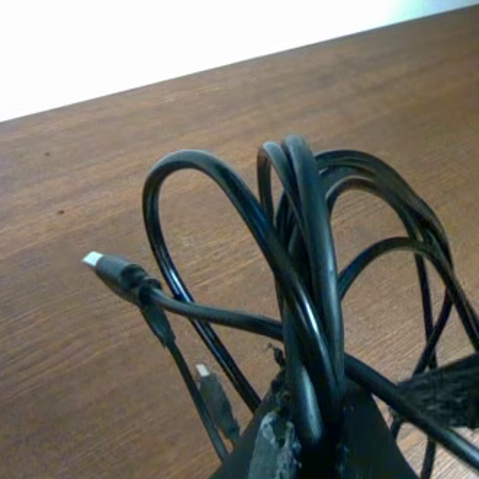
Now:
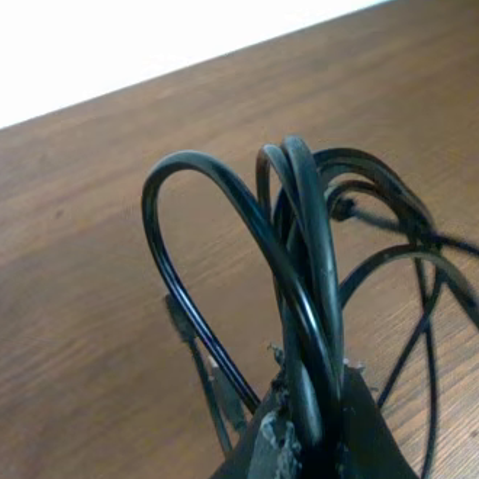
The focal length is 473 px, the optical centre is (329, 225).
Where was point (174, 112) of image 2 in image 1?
[181, 117]
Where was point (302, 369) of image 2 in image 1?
on the gripper
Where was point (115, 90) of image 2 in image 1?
[122, 91]
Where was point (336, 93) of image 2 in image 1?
[341, 111]
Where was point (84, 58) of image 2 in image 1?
[96, 57]
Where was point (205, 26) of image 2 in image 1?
[217, 35]
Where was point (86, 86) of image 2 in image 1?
[94, 85]
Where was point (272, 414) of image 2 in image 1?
on the gripper
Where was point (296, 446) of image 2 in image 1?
on the gripper
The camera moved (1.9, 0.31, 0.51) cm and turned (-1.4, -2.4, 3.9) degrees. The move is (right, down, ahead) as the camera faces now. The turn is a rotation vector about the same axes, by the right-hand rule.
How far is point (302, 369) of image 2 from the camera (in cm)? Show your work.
In image 1: it moves with the camera, so can't triangulate
Depth by eye ≈ 7.2 cm
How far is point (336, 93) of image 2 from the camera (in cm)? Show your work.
In image 1: (341, 111)
Lens distortion: small
With the camera's turn undone = (341, 111) rotated by (1.4, 2.4, -3.9) degrees = (353, 97)
Parallax in x = 353 − 336 = 17 px
Pixels from centre = 353 − 329 = 24 px
Depth = (focal length × move right − pixels from centre × move ahead) / parallax = (473 × 1.9 − 24 × 0.51) / 17 = (898.7 − 12.24) / 17 = 886.46 / 17 = 52.1 cm
